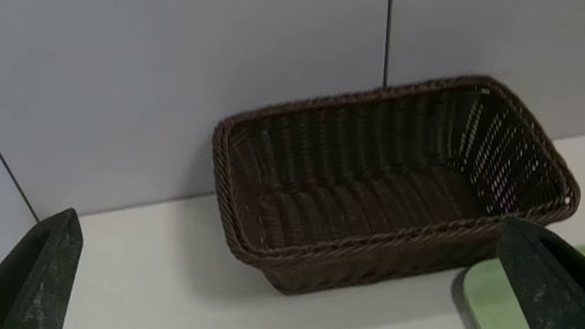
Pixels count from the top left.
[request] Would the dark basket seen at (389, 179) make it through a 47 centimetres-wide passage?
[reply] Yes
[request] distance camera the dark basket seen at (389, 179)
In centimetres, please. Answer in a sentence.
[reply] The distance between the lens and the dark basket seen at (389, 179) is 61.5 centimetres.
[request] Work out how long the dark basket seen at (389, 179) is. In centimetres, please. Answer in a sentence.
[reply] Based on the photo, the length of the dark basket seen at (389, 179) is estimated at 29.6 centimetres.
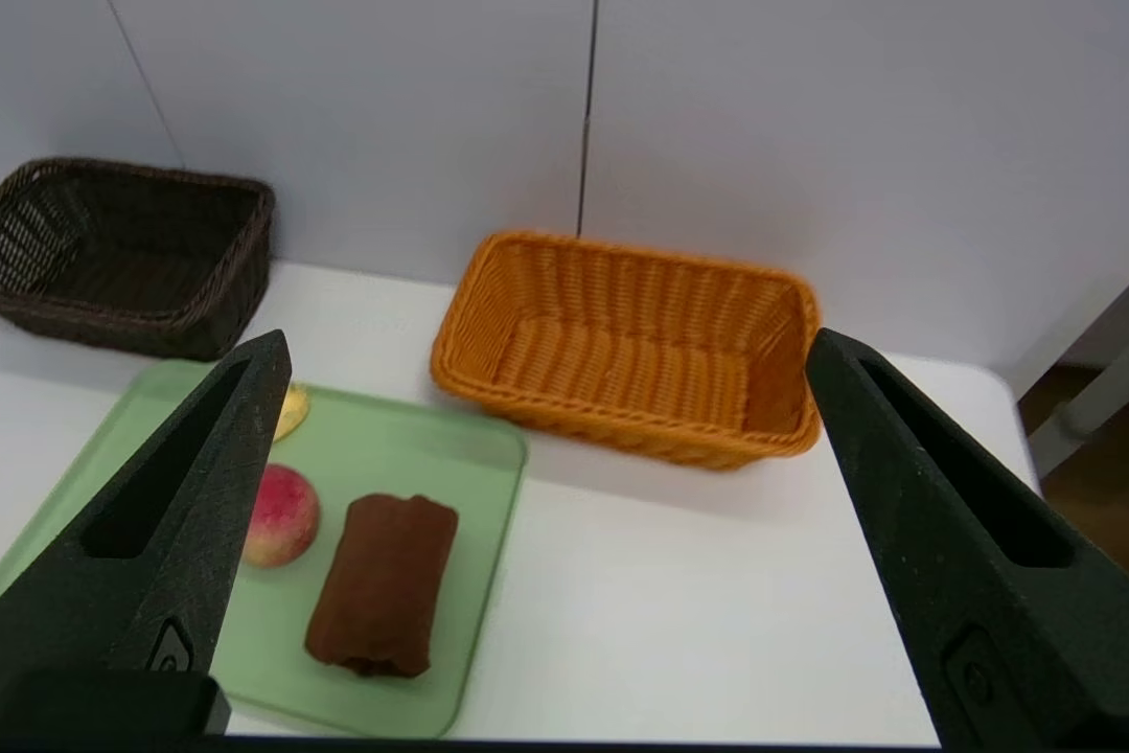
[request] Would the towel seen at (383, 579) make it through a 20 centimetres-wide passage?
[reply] Yes
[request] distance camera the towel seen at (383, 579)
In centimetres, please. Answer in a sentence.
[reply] The distance between the lens and the towel seen at (383, 579) is 45.5 centimetres.
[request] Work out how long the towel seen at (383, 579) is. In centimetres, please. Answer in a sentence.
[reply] Based on the photo, the length of the towel seen at (383, 579) is estimated at 12.1 centimetres.
